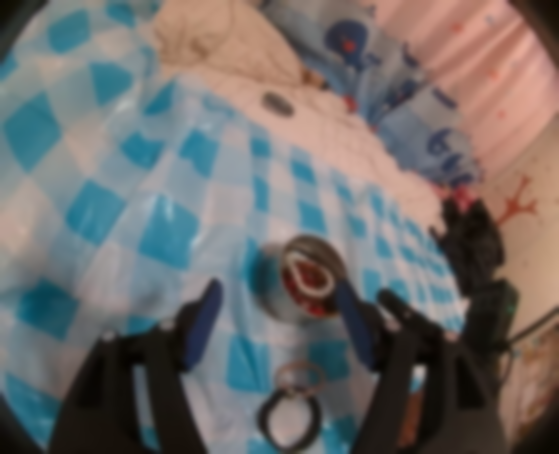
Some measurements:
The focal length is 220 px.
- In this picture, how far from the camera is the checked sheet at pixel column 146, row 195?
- Roughly 16.3 centimeters.
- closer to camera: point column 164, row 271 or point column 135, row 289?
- Point column 135, row 289.
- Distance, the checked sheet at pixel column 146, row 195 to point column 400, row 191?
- Roughly 87.0 centimeters.
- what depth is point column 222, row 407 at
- Roughly 11.9 centimeters.
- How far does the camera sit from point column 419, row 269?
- Roughly 48.1 centimeters.
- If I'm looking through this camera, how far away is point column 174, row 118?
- Roughly 23.0 centimeters.
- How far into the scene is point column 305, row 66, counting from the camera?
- Roughly 74.8 centimeters.
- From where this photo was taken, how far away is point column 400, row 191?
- Roughly 76.6 centimeters.
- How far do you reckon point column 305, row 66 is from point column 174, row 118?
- Roughly 80.8 centimeters.
